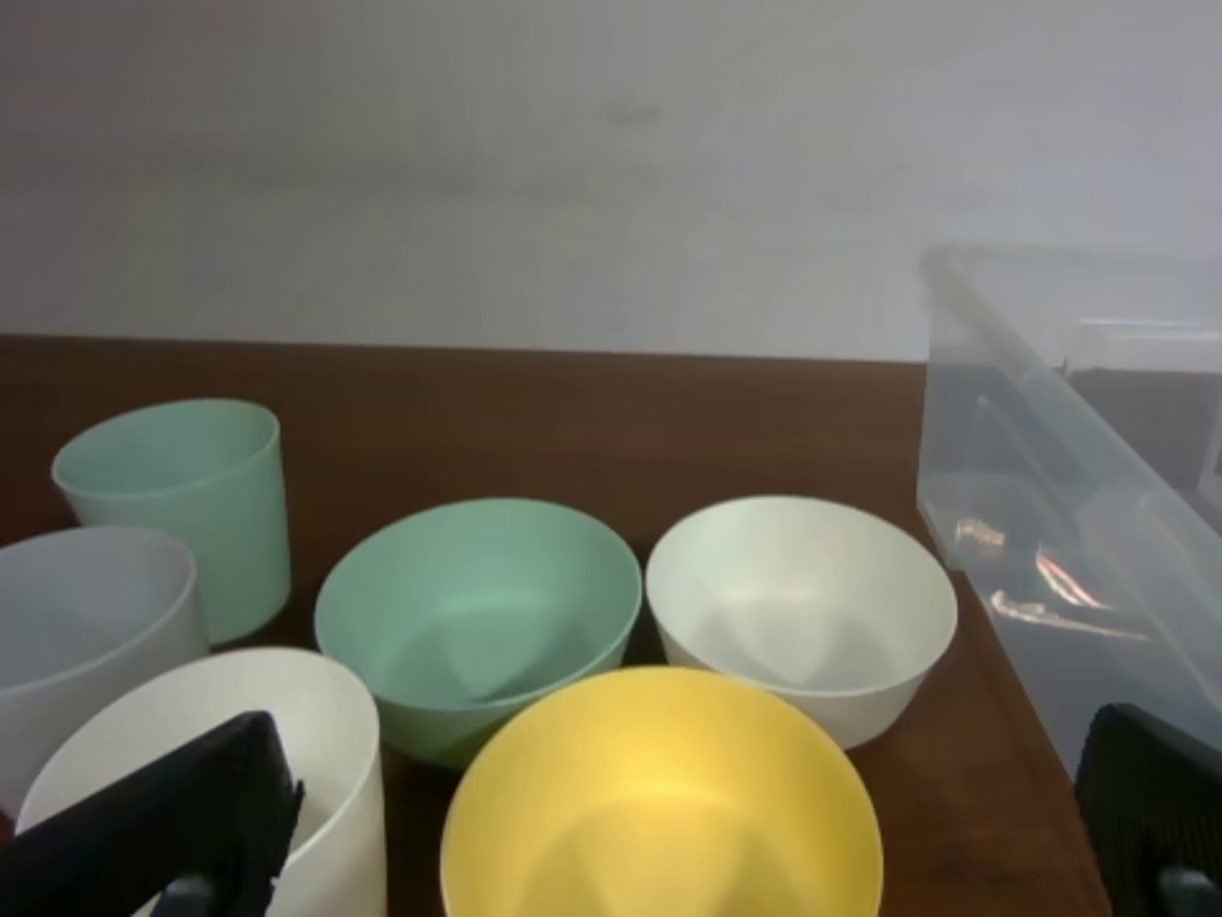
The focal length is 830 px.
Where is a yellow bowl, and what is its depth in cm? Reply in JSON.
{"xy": [660, 801], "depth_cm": 28.3}
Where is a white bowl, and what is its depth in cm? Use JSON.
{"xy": [803, 599], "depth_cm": 37.9}
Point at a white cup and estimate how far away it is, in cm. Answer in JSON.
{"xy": [57, 622], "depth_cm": 27.5}
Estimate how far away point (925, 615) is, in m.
0.335
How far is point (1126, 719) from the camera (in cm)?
8.8
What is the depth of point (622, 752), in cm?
27.8
